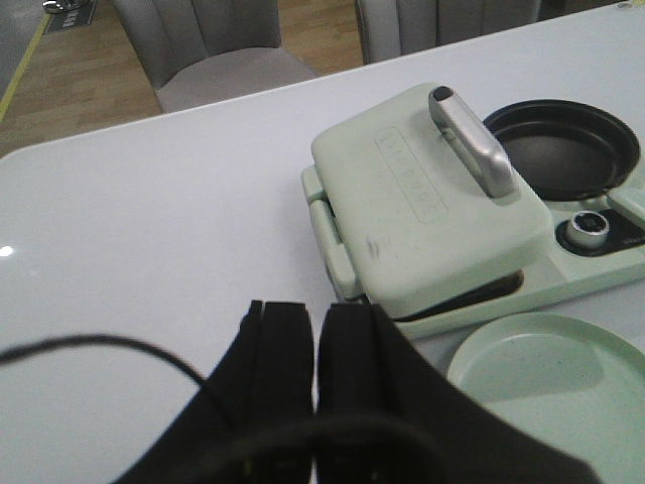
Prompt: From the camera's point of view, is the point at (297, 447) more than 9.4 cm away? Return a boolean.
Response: False

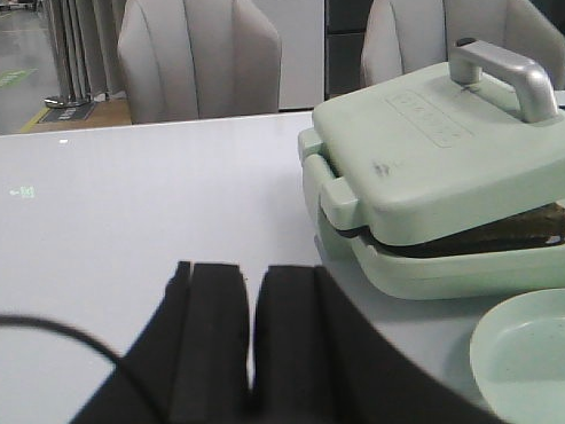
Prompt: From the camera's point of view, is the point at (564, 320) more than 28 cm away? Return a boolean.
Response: True

